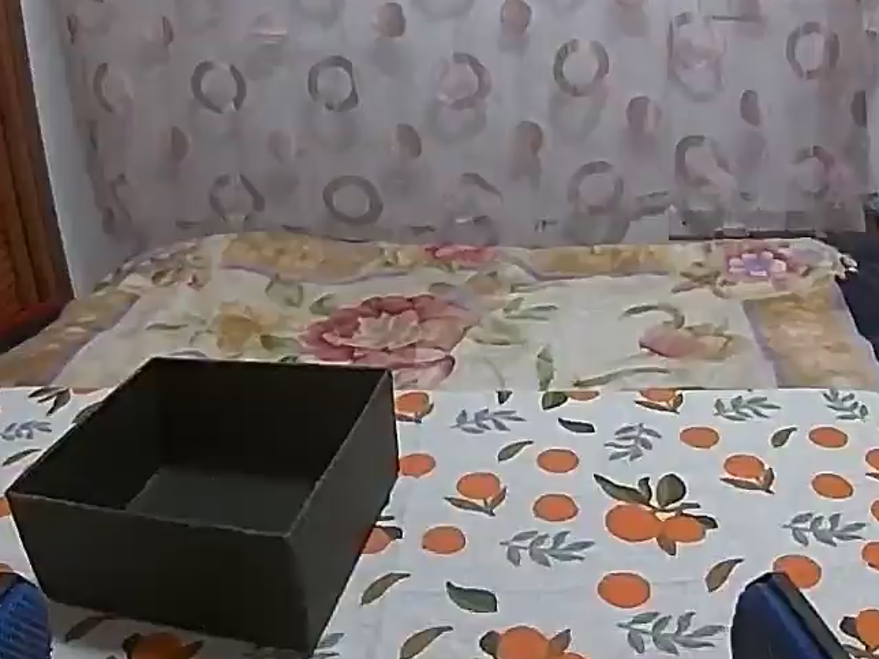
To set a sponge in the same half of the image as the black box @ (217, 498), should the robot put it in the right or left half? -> left
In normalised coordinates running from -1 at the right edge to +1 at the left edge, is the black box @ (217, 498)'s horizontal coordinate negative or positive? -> positive
